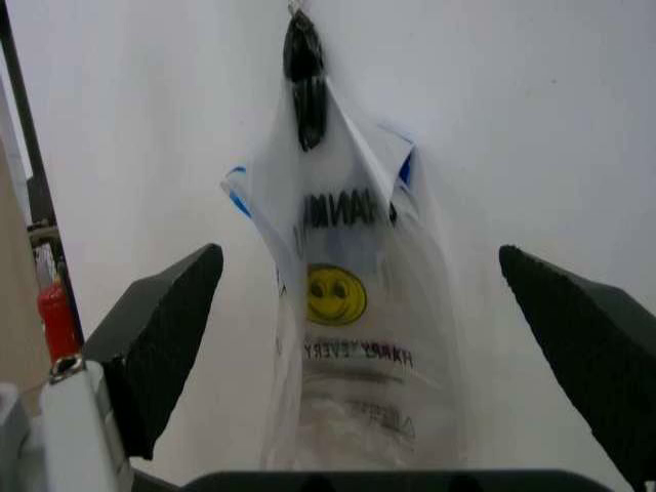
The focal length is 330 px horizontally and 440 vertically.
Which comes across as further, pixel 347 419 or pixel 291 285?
pixel 347 419

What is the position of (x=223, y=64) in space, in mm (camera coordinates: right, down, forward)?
(-144, -197, 474)

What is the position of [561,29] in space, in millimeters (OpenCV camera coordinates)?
(201, -140, 280)

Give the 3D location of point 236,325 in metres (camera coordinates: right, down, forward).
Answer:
(-0.145, 0.094, 0.545)

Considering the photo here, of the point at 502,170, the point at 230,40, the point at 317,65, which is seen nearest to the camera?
the point at 502,170

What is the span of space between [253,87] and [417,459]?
0.409 m

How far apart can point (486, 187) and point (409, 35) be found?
0.460 feet

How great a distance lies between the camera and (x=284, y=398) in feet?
1.258

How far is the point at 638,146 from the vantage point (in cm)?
26.7

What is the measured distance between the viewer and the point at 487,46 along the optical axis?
30.9cm

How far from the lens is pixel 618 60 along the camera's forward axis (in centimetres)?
26.6

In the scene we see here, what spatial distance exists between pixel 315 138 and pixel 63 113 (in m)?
0.659

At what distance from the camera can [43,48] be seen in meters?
0.727

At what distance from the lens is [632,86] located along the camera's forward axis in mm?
264

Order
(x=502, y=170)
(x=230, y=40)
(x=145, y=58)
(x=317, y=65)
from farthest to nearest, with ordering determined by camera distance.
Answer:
(x=145, y=58), (x=230, y=40), (x=317, y=65), (x=502, y=170)

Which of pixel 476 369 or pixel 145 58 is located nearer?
pixel 476 369

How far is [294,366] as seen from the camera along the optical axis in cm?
36.5

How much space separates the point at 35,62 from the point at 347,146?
31.90 inches

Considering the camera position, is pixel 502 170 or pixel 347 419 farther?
pixel 347 419

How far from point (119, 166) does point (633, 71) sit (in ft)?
2.462

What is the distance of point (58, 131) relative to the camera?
747 mm

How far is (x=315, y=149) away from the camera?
411mm

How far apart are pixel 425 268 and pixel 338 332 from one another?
0.140m
